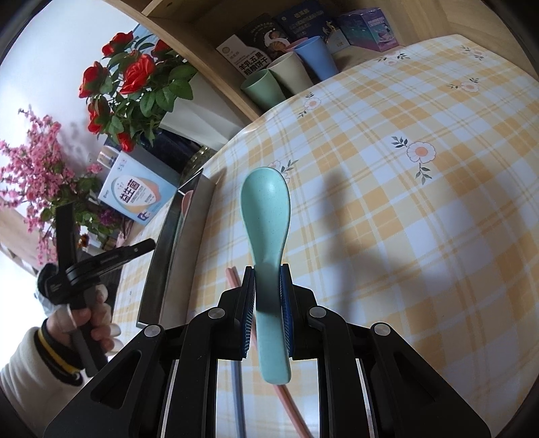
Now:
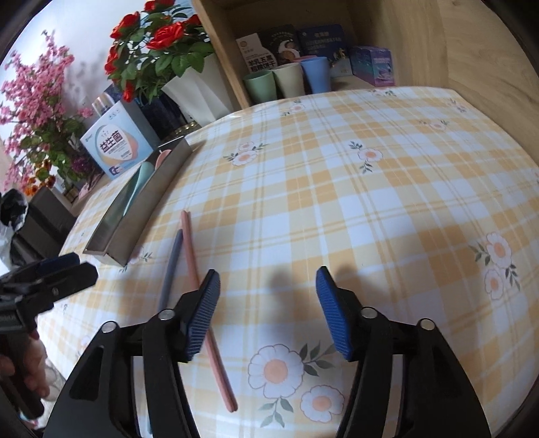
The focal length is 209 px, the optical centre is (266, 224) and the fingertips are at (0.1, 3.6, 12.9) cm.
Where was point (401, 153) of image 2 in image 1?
[453, 140]
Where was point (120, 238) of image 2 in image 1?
[170, 306]
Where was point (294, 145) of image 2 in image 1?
[328, 156]
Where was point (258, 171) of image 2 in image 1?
[297, 202]
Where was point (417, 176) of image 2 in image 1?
[480, 171]
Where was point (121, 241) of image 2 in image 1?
[172, 308]
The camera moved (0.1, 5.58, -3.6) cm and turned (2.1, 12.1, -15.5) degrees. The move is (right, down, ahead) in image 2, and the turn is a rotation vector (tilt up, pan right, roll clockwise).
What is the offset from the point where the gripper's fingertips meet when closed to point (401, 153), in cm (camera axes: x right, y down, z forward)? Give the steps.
Match in image 1: (453, 140)
Lens distortion: too large to triangulate
Depth by eye ≈ 19.9 cm
Right of the camera ≈ 16.0 cm
Down from the camera ≈ -8.3 cm
Offset = (right, down, depth) − fingertips = (16.0, -8.3, 19.9) − (0.1, 3.6, 12.9) = (15.9, -11.9, 7.0) cm
Between the fingers? no
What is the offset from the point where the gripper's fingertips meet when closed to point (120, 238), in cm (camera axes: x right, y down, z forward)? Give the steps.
Match in image 1: (170, 306)
Lens distortion: too large to triangulate
Depth by eye ≈ 22.9 cm
Right of the camera ≈ -19.4 cm
Down from the camera ≈ 2.0 cm
Offset = (right, down, depth) − fingertips = (-19.4, 2.0, 22.9) − (0.1, 3.6, 12.9) = (-19.5, -1.6, 10.0) cm
Between the fingers? no
